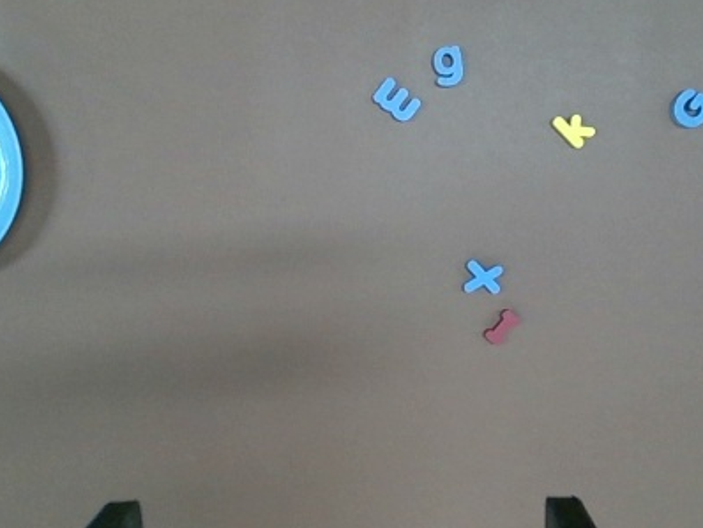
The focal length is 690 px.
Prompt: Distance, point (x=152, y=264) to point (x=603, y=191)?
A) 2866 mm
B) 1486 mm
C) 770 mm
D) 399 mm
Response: D)

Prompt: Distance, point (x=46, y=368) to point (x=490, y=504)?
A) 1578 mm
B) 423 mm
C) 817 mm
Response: B)

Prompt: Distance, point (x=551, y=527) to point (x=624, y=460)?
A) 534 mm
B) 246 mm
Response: A)

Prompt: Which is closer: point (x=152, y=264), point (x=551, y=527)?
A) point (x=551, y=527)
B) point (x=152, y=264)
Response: A)

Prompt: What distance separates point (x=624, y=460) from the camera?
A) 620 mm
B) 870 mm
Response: A)

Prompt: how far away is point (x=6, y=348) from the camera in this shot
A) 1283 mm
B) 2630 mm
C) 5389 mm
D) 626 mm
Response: D)

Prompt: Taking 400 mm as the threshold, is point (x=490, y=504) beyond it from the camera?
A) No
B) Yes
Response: B)

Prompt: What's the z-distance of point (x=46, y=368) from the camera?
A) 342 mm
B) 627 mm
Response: B)

